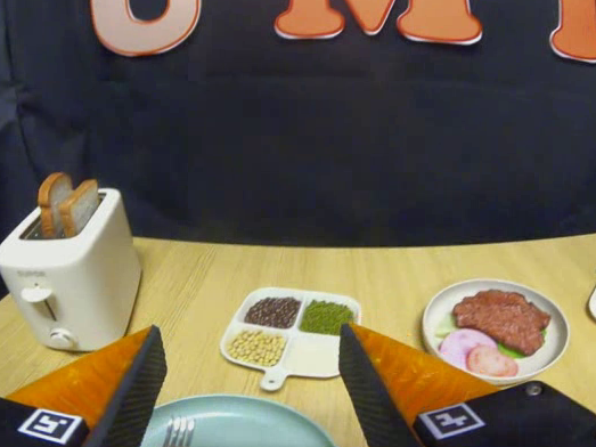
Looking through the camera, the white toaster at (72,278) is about 33 cm away.
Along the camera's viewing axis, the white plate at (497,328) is 41 cm out.
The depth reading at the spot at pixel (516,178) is 64 cm.
